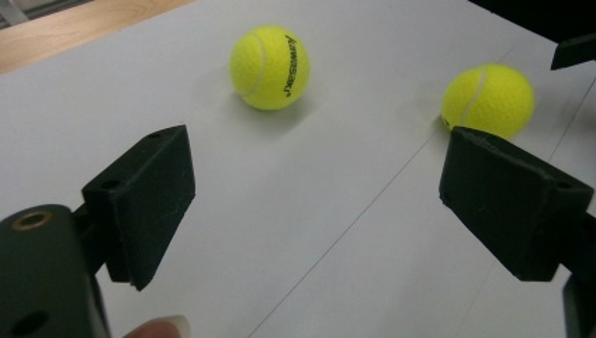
How much jaw opening does the tennis ball near 270,65 require? No need to be exact. Spell it out. -> Sixty-one millimetres
Depth estimate for the tennis ball near 270,65, please. No need to be exact. Spell it out. -> Two hundred twenty-four millimetres
